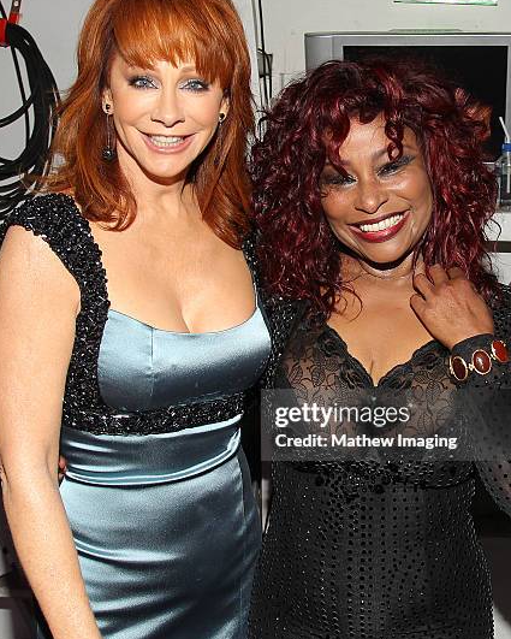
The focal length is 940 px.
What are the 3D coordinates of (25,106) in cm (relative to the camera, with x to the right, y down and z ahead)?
(-77, -71, 317)

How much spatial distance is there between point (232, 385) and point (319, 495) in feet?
0.80

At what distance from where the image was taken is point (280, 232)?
1.75m

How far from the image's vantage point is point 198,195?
1768 millimetres

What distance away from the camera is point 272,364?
1.73 meters

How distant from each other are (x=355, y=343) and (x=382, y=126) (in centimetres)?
38

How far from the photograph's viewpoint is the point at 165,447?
5.34 ft

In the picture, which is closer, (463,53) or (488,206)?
(488,206)

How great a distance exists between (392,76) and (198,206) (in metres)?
0.43

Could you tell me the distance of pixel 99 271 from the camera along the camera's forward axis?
1505mm

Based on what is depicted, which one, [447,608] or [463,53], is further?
[463,53]

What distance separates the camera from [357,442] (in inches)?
63.7

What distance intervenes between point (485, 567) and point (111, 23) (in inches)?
44.5

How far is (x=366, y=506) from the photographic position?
1586 mm

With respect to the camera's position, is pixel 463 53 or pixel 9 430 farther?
pixel 463 53

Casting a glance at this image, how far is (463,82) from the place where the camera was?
2753 millimetres

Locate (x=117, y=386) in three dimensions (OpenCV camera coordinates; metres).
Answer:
(-0.22, 0.11, 1.54)

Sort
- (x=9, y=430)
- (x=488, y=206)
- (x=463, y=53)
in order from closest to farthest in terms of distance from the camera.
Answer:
(x=9, y=430)
(x=488, y=206)
(x=463, y=53)

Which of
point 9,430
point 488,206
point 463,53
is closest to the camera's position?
point 9,430

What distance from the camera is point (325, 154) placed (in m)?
1.63

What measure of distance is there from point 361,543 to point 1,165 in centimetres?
217

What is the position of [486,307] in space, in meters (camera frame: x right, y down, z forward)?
(0.40, -0.02, 1.63)

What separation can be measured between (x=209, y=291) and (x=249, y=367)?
0.15 metres
